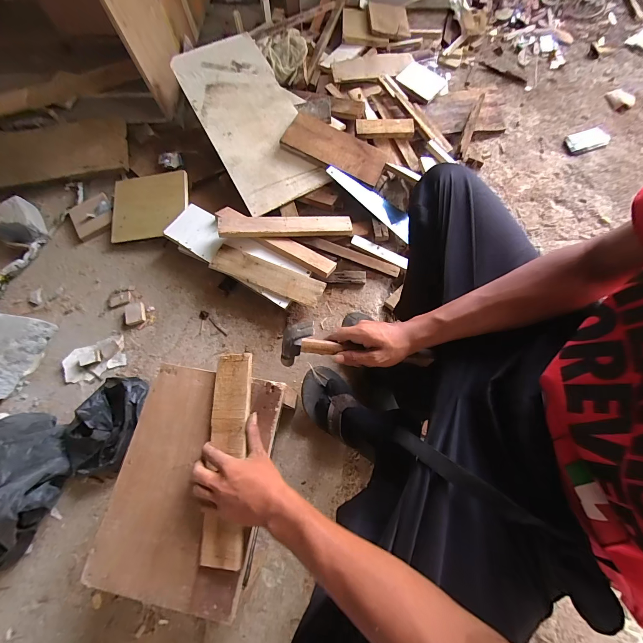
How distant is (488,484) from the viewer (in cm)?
34.1

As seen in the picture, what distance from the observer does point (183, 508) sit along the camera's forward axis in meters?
0.453

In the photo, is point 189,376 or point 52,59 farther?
point 52,59

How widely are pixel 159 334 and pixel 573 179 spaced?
1264mm

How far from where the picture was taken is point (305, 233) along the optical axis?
78.8cm

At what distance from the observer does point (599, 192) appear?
90.1cm

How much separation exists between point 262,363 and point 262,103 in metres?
0.761

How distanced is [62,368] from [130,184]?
546mm

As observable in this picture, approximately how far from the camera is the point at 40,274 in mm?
858

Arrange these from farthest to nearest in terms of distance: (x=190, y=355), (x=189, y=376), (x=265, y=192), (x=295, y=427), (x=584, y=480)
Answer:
(x=265, y=192) > (x=190, y=355) > (x=295, y=427) > (x=189, y=376) > (x=584, y=480)

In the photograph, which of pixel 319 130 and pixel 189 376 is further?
pixel 319 130

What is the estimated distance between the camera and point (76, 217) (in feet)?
2.940

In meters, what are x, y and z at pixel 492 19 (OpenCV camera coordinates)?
(0.646, -1.138, 1.149)

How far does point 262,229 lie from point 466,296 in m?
0.523

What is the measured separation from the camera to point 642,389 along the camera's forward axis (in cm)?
23.9

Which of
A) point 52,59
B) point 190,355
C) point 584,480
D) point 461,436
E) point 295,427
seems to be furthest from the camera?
point 52,59

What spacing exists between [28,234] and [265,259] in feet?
2.318

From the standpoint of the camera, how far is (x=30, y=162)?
0.972 metres

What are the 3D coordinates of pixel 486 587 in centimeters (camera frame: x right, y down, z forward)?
(19.2, 31.1, 35.5)

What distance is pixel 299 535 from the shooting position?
360 mm

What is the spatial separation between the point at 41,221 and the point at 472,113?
134.3 cm

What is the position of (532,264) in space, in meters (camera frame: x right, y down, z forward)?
(0.277, -0.075, 0.399)

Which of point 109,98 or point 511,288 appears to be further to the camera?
point 109,98
